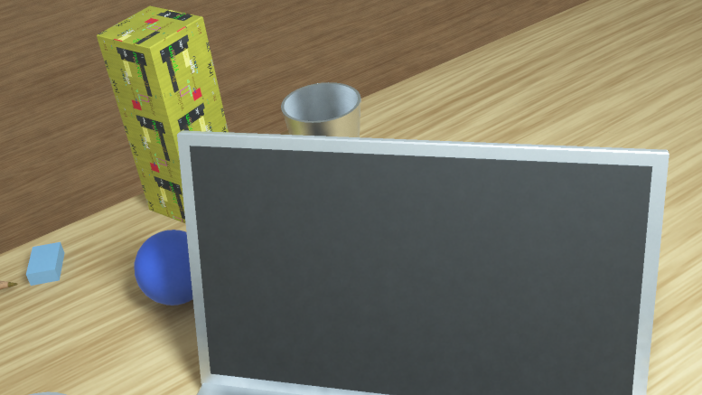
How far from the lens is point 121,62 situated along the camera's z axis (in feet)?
2.571

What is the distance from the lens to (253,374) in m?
0.659

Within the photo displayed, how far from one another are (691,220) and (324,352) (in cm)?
37.9

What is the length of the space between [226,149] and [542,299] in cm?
24.1

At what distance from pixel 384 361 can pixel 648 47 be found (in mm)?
641

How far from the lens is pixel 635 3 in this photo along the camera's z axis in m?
1.179

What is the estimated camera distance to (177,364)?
71.1cm

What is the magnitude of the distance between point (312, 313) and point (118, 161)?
6.071 ft

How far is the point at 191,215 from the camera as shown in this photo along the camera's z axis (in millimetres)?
630

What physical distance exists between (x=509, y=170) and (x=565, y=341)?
0.126m

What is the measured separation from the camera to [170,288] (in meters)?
0.733

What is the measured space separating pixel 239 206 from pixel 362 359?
143 mm

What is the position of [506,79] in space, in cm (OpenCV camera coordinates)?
(18.8, -14.2, 104.3)

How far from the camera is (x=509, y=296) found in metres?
0.584

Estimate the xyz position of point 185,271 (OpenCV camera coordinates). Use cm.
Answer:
(-14.1, 6.3, 73.4)

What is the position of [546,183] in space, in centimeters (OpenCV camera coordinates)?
(12.5, -0.9, 55.3)

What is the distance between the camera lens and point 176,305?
771mm

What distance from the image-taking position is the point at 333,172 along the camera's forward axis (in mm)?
589
